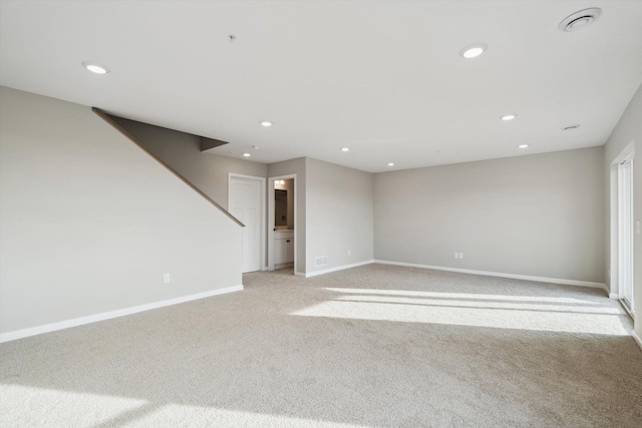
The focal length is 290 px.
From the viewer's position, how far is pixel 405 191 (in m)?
7.20

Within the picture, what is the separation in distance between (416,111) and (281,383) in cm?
312

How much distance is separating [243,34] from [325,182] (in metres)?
4.34

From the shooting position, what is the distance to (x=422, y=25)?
1.89m

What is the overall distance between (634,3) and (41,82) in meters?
4.53

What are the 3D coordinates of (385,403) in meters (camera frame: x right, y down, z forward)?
(0.41, 1.20, 1.85)

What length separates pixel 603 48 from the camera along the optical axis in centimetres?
213

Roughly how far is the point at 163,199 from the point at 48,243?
125 centimetres

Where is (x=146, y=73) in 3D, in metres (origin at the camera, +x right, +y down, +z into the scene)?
(-1.53, -1.23, 2.56)

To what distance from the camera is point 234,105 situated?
10.8 ft

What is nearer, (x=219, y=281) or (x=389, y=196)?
(x=219, y=281)

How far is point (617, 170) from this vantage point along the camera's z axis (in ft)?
14.0

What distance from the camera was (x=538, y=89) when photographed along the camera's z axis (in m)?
2.83

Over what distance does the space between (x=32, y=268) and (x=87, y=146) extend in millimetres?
1377

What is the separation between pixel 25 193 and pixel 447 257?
6.93 m

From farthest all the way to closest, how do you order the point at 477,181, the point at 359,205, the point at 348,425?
1. the point at 359,205
2. the point at 477,181
3. the point at 348,425

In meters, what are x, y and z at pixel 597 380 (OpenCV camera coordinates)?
(2.01, 1.21, 2.12)

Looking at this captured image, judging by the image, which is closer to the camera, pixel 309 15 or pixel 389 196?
pixel 309 15

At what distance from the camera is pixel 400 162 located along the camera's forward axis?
254 inches

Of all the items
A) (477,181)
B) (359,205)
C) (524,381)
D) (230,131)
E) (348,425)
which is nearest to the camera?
(348,425)

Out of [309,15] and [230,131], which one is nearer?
[309,15]

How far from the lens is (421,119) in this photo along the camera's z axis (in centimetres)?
372

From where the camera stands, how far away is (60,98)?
3084 mm
